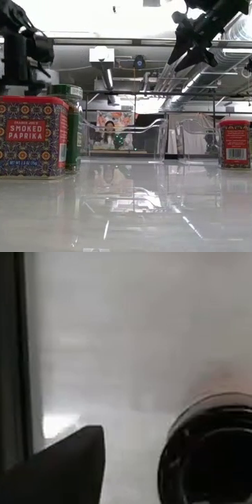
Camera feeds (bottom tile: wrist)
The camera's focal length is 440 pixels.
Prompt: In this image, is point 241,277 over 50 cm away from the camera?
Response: no

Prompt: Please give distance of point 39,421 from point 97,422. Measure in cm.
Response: 3.3 cm

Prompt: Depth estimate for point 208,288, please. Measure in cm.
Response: 22.4 cm

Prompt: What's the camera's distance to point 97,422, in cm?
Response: 24.3 cm

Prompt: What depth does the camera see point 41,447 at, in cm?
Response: 25.1 cm

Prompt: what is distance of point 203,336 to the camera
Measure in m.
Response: 0.226 m

